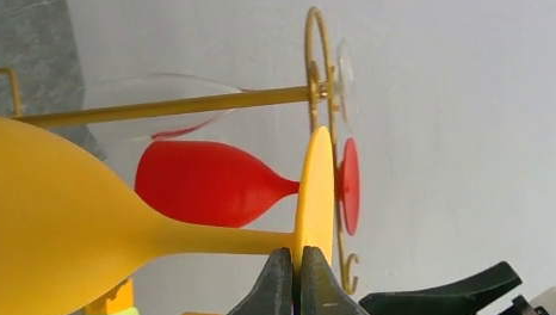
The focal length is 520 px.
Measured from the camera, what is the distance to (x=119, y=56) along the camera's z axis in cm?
71.3

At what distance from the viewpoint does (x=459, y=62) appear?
63.7 centimetres

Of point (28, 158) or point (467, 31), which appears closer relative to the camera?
point (28, 158)

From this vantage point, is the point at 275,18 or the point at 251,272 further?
the point at 251,272

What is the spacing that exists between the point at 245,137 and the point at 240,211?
27.9cm

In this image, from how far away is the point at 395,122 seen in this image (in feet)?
2.188

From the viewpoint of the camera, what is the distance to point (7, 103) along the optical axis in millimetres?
538

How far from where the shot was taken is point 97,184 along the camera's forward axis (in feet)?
0.542

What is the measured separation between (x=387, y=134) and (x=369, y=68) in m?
0.088

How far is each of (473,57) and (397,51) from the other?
93 millimetres

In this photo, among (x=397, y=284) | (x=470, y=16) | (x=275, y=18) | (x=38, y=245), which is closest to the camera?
(x=38, y=245)

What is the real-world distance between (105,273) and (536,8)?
61.3cm

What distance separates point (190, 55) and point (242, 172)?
303mm

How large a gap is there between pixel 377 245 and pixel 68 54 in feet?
1.531

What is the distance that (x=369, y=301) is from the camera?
1.142 ft

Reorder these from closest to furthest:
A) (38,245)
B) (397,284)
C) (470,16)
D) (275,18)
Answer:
(38,245) → (470,16) → (275,18) → (397,284)

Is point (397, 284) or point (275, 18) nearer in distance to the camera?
point (275, 18)

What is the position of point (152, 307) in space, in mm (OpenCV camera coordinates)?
(-193, 231, 789)

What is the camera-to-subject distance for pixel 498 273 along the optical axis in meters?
0.377

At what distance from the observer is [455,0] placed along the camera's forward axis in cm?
62.4

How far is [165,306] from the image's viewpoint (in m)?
0.789

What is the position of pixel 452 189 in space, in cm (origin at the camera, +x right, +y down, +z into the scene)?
(23.2, 4.2, 67.0)

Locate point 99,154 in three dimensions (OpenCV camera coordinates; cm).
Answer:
(-23.7, -0.3, 70.2)
